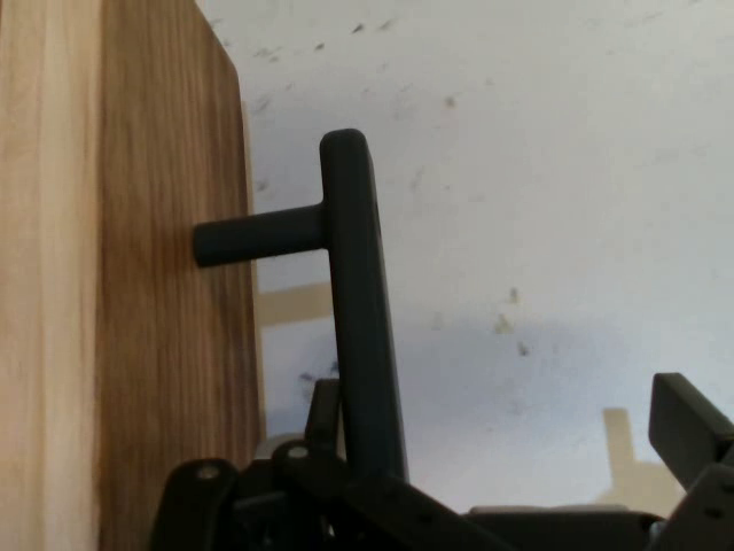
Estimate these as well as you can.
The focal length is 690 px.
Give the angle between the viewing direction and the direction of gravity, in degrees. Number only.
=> 21
